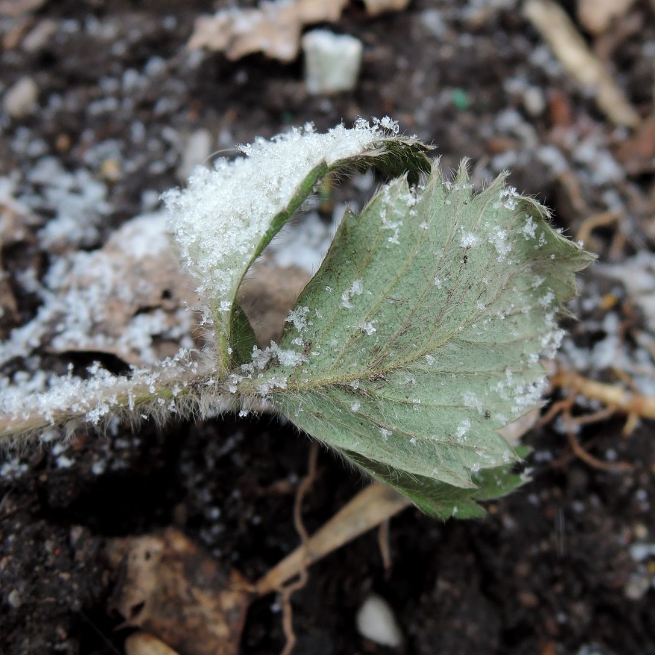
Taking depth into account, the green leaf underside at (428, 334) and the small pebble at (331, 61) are 4.4 cm apart.
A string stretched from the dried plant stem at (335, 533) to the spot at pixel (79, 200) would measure 4.5 cm.
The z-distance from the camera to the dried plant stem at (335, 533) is 9.3 cm.
